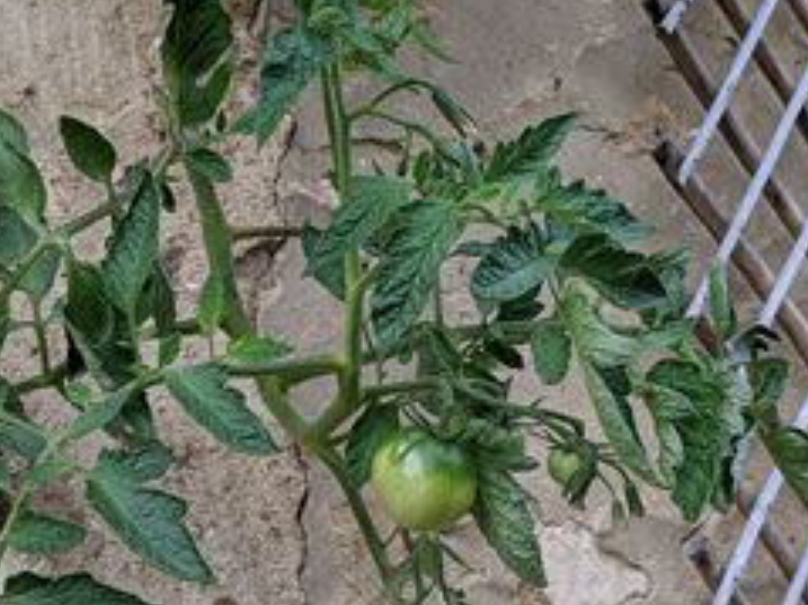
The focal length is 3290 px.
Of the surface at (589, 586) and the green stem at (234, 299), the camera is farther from the surface at (589, 586).
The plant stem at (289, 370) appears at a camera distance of 1.66 metres.
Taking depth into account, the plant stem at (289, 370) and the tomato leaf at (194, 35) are 0.18 metres apart.
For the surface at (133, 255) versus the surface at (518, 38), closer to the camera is the surface at (133, 255).
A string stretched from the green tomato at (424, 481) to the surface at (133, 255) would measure 0.17 metres.
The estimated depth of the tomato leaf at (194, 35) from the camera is 1.61 metres.
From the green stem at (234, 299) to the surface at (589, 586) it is 0.42 metres.
